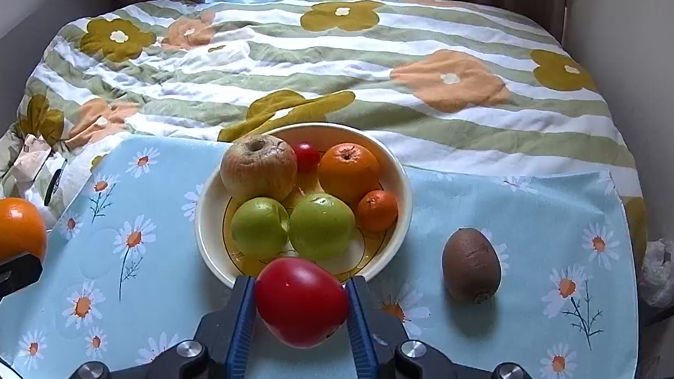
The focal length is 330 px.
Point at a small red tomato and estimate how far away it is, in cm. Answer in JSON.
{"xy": [301, 300], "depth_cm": 10.7}
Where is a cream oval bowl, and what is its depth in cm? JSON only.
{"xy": [346, 266], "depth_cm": 28.1}
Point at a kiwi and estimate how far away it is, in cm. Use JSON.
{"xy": [469, 259], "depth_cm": 23.4}
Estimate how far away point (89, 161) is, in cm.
73.2
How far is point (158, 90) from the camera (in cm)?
93.5
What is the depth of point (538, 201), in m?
0.28
